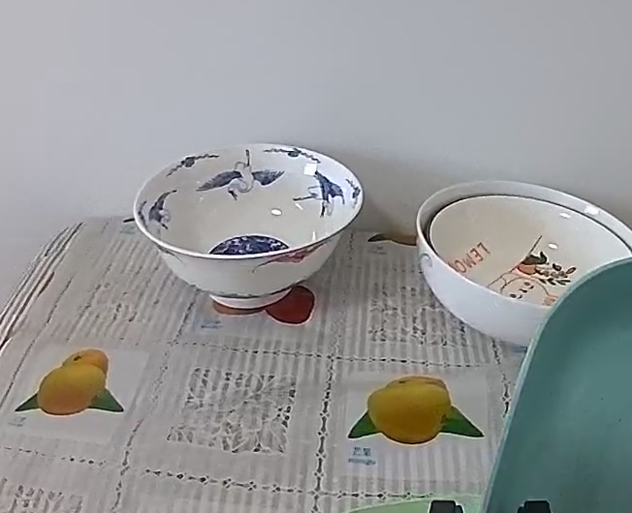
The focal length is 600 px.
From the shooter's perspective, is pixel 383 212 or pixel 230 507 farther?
pixel 383 212

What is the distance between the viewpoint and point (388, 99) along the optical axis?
20.76 inches

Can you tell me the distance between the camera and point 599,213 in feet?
1.631

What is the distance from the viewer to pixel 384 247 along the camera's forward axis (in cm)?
55.5

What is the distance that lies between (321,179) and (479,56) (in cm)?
17.5

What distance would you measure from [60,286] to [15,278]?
202mm

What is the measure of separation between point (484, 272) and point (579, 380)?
37.2cm

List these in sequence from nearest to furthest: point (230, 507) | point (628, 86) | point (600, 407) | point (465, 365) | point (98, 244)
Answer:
point (600, 407) → point (230, 507) → point (465, 365) → point (628, 86) → point (98, 244)

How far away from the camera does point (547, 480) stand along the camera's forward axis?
12.4 centimetres

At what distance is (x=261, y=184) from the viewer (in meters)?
0.543

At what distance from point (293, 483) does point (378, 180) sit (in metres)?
0.317

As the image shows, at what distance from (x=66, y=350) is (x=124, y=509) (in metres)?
0.156

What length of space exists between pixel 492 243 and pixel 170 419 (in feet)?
1.040

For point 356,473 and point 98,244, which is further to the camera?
point 98,244

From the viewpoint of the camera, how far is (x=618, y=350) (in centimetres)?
14.0

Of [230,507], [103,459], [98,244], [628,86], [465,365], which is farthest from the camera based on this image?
[98,244]

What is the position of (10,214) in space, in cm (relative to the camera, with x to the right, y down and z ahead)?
(-35.0, -6.2, 61.4)

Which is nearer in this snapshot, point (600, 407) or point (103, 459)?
point (600, 407)

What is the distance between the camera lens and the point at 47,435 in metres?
0.369

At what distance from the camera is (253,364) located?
426mm

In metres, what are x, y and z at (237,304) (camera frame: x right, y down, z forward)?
(-0.063, 0.037, 0.481)

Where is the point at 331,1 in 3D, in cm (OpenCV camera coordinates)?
(0.1, -22.1, 48.7)

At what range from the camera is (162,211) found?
19.21 inches
